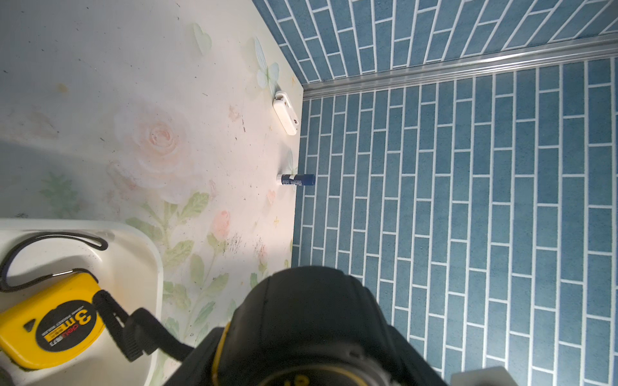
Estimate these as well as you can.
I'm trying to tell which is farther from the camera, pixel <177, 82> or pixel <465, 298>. Pixel <465, 298> is further away.
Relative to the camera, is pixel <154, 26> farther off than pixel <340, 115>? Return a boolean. false
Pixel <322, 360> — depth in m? About 0.059 m.
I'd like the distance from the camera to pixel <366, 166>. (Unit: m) Its depth is about 0.649 m.
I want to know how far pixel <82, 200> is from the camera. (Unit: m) 0.197 m.
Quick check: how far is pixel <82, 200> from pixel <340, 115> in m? Roughly 0.631 m in a straight line.
